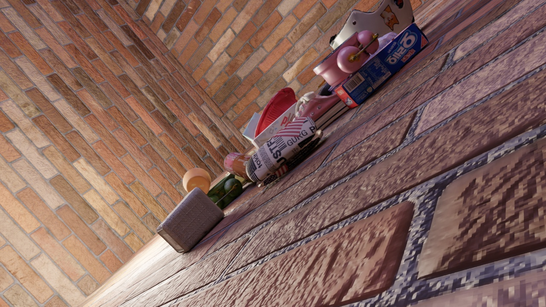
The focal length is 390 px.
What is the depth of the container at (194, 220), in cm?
85.5
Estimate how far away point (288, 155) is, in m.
0.710
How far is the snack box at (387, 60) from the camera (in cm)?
81.3
